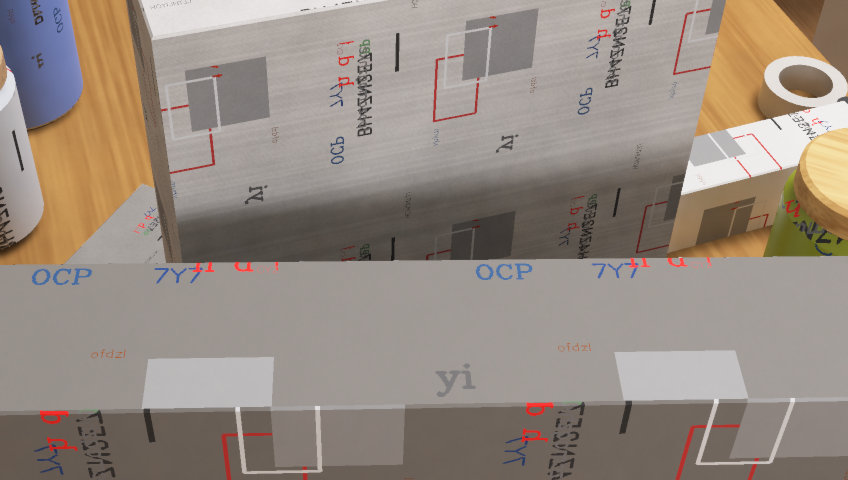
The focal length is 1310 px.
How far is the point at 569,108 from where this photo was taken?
0.450 m

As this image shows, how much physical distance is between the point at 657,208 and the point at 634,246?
0.020 m

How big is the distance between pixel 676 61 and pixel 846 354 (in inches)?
4.97

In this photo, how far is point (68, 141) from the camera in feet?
2.446

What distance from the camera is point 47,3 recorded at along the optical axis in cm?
70.6

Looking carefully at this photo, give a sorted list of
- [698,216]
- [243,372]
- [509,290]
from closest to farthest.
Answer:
[243,372] < [509,290] < [698,216]

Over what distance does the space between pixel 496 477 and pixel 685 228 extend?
33.5 centimetres

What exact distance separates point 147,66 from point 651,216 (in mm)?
205

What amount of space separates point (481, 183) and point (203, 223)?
0.099 m

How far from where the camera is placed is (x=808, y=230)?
0.534 metres

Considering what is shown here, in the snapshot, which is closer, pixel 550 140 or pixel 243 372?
pixel 243 372

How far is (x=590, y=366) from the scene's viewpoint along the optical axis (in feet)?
1.210

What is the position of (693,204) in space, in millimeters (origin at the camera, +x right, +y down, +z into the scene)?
(139, -18, 676)

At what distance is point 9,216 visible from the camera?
0.666 m

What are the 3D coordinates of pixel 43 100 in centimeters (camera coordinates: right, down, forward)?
(-21.4, -7.9, 73.8)

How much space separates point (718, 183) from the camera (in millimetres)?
673

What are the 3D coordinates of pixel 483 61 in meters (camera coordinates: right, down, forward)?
(0.019, -0.058, 0.422)

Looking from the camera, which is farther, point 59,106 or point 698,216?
point 59,106

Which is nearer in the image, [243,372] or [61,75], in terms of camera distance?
[243,372]

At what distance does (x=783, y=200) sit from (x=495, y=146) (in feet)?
0.528

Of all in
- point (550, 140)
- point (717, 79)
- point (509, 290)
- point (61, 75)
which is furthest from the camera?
point (717, 79)

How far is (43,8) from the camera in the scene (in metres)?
0.705

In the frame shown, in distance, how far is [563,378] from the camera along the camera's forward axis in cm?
36.5
